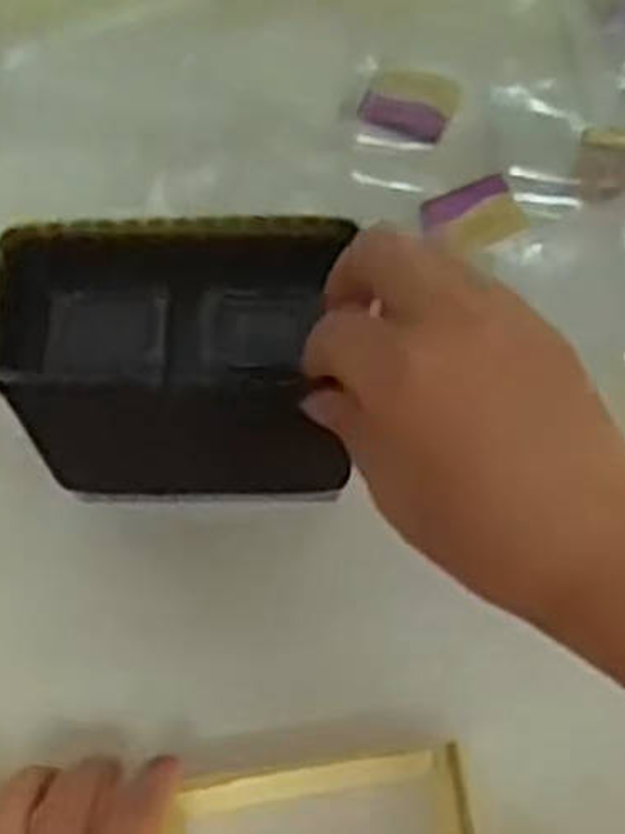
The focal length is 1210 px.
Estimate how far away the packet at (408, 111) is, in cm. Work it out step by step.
Endpoints: (367, 85), (452, 118)
Physical span ≈ 4.2 cm
Apparent span = √((452 - 367)² + (118 - 85)²) = 91 px
Distance from the camera = focal length · physical span / apparent span = 1210 · 4.2 / 91 = 55.8 cm
